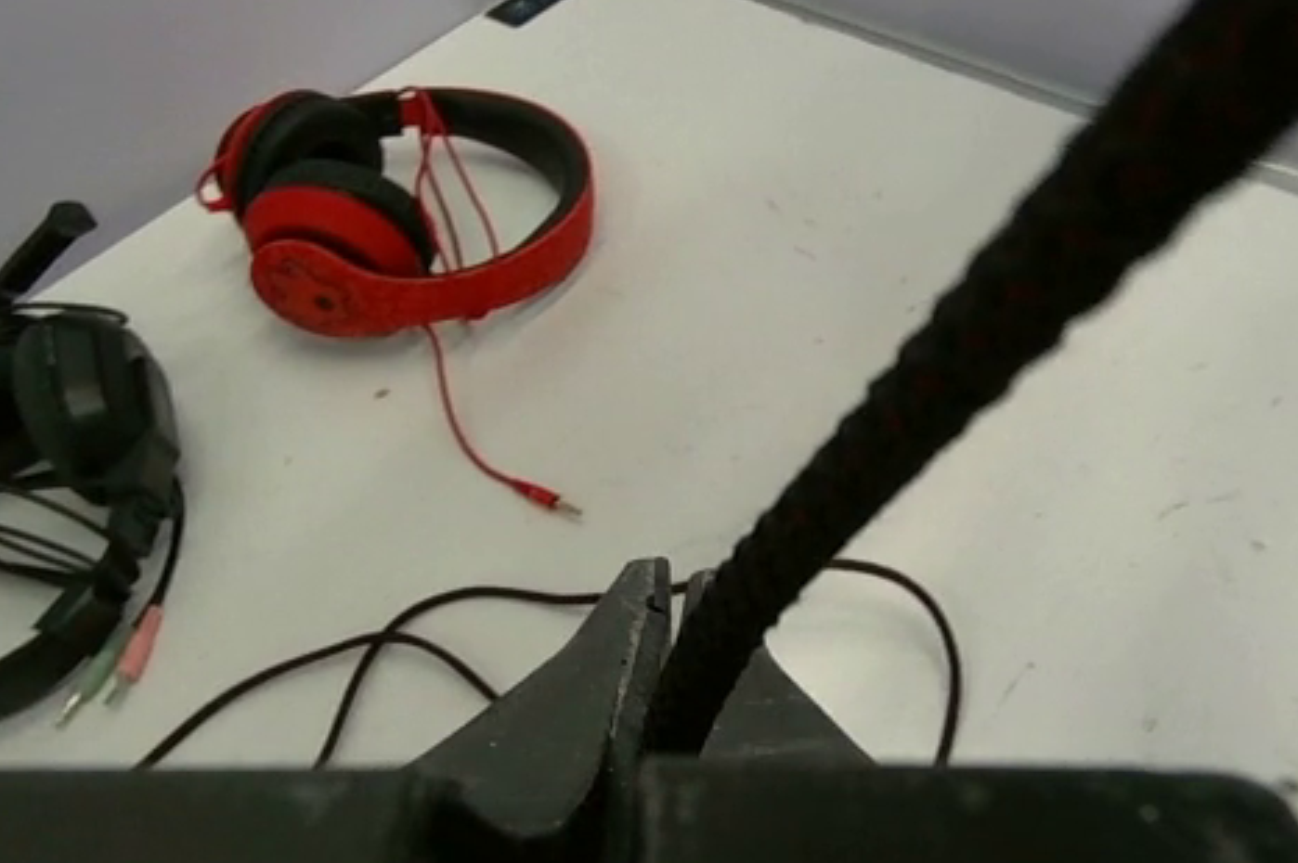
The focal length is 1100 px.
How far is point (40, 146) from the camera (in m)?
0.572
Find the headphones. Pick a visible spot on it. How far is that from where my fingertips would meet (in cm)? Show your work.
Where the fingertips would meet: at (683, 593), depth ≈ 14.9 cm
Headphones: at (338, 235), depth ≈ 50.4 cm
Ahead = object depth - fingertip depth = 50.4 - 14.9 = 35.5 cm
Right of the fingertips ≈ -17.2 cm
Down from the fingertips ≈ -12.5 cm
Straight-line distance = sqrt(ahead^2 + right^2 + down^2) = sqrt(35.5^2 + (-17.2)^2 + (-12.5)^2) = 41.4 cm
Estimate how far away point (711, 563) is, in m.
0.469
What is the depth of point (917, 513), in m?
0.477
